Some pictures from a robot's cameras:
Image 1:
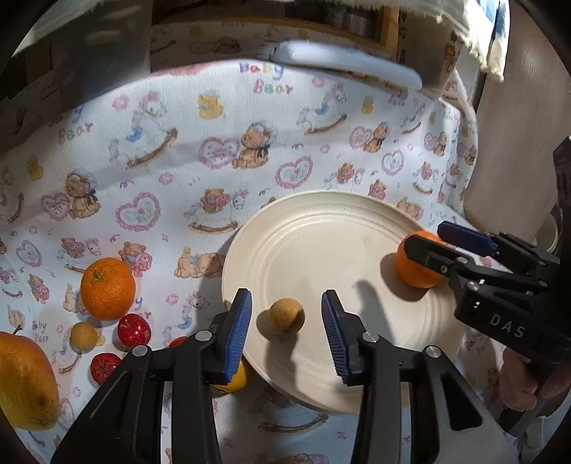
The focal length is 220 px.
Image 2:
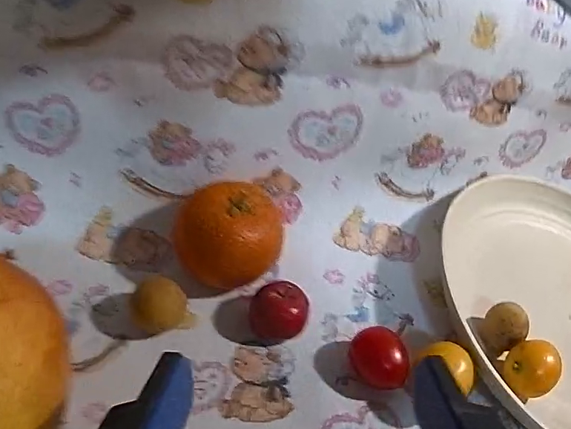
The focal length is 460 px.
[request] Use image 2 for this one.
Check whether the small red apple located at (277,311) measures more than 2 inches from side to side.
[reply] No.
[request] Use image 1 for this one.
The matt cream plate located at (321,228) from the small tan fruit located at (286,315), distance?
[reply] The matt cream plate located at (321,228) and the small tan fruit located at (286,315) sit about 3.8 inches from each other.
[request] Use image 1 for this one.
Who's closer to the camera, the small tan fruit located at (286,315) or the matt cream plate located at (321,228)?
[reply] Comparing the small tan fruit located at (286,315) with the matt cream plate located at (321,228), the nearer to the camera is the small tan fruit.
